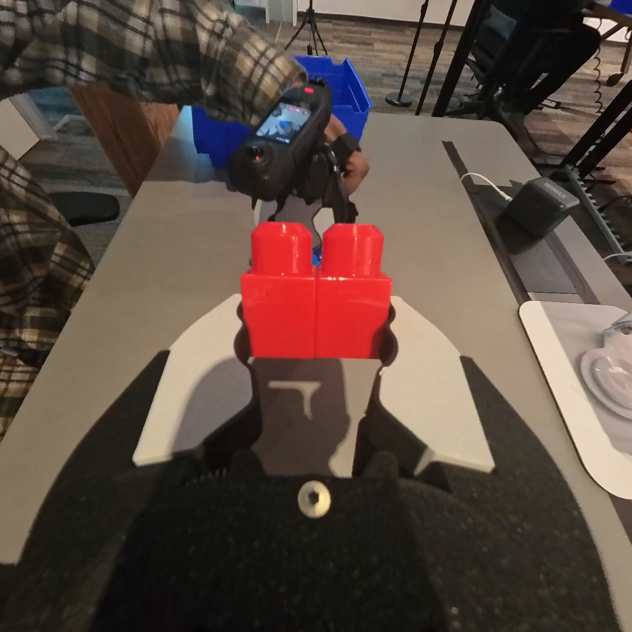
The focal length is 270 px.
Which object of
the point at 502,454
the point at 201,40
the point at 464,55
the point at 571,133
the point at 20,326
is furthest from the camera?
the point at 571,133

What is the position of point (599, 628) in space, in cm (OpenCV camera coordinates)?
(4.2, 4.6, 3.9)

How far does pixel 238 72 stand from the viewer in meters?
0.301

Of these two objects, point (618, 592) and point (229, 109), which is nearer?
point (618, 592)

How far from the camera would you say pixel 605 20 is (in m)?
3.308

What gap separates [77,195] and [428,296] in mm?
649

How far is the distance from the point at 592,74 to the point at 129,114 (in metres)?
5.113

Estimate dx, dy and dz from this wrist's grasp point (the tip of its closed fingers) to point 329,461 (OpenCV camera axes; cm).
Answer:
(1.4, 15.0, 11.3)

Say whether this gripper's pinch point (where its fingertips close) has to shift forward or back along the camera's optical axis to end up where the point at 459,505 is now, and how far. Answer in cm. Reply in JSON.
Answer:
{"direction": "back", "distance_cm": 9.5}

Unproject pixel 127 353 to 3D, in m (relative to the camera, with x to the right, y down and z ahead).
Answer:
(-0.213, 0.042, 0.299)

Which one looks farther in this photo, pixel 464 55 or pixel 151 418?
pixel 464 55

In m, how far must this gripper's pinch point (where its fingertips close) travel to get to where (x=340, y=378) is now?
0.178

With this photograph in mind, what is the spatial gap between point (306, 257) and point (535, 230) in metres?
0.499

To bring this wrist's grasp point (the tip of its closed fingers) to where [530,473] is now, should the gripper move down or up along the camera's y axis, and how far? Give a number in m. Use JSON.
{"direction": "down", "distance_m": 0.043}

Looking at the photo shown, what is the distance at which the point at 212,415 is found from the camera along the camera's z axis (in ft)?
0.223

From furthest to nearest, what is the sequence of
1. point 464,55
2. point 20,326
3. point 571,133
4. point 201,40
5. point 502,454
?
1. point 571,133
2. point 464,55
3. point 20,326
4. point 201,40
5. point 502,454

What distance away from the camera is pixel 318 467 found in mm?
254

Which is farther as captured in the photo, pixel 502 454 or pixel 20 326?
pixel 20 326

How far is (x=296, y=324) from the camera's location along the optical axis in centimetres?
11.6

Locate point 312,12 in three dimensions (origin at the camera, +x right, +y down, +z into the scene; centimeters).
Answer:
(-3.6, -286.4, 249.8)

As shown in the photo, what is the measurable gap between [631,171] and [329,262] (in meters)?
3.327

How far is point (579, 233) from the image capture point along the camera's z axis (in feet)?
1.502

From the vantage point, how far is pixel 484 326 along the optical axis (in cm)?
34.7

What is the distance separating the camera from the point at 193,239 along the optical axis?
0.394 metres

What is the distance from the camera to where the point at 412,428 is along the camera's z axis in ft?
0.217

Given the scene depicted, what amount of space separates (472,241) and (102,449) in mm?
502

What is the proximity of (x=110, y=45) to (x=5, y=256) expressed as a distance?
0.883ft
